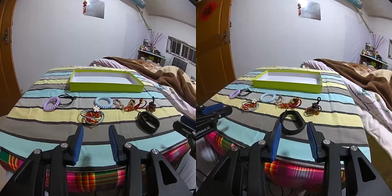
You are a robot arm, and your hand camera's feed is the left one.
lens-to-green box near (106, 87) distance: 313 millimetres
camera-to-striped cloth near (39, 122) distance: 183 millimetres
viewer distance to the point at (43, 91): 294 millimetres
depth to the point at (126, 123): 205 millimetres
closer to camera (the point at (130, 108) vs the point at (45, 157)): The point at (45, 157)
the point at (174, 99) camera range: 462 millimetres
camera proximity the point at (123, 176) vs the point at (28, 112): The point at (123, 176)
